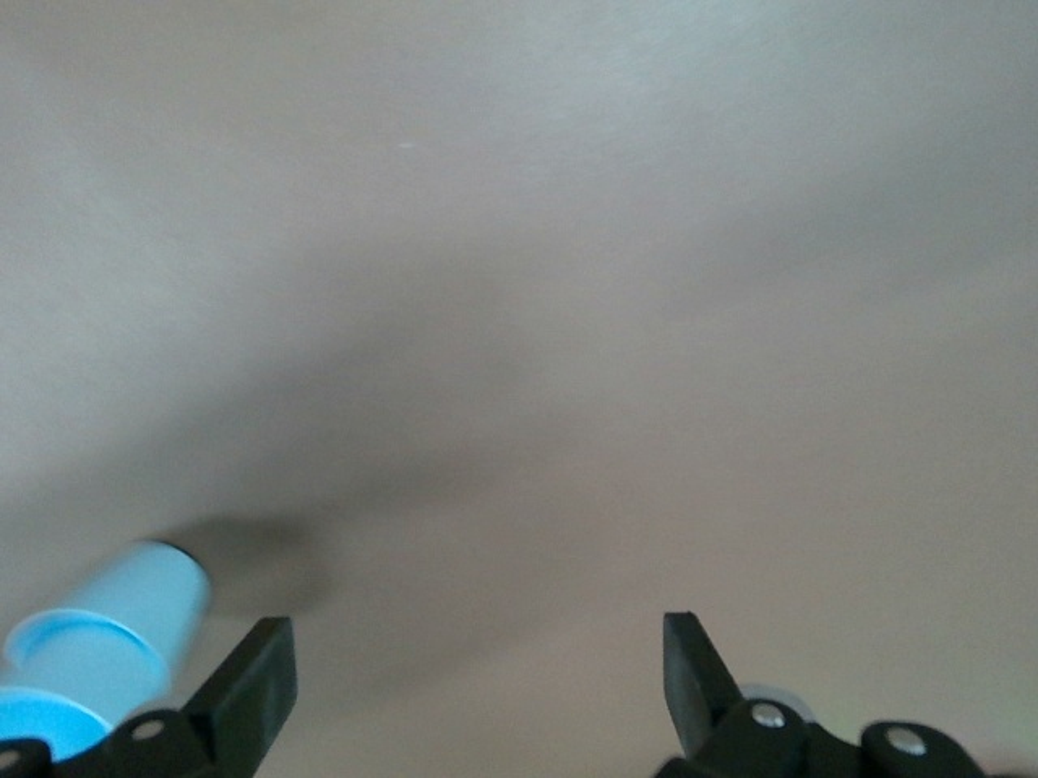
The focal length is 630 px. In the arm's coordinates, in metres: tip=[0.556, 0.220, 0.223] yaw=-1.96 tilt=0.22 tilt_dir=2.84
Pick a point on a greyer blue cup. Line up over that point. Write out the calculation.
Greyer blue cup: at (99, 655)
Going straight down, the gripper lands at: (493, 369)
Gap right in the image ~ -0.193 m
Gap up in the image ~ -0.109 m
Image right, in the arm's axes = (cos(yaw), sin(yaw)) = (cos(-1.96), sin(-1.96)) = (-0.379, -0.925)
Image up, in the arm's axes = (-sin(yaw), cos(yaw)) = (0.925, -0.379)
Move = gap right * image right + gap up * image up = -0.193 * (-0.379, -0.925) + (-0.109) * (0.925, -0.379) = (-0.028, 0.220) m
Goal = tip + move = (0.556, 0.220) + (-0.028, 0.220) = (0.528, 0.440) m
Distance to move = sqrt((-0.028)**2 + 0.220**2) = 0.222 m
Lined up before the move (within 0.02 m)? 0.222 >= 0.02, so no
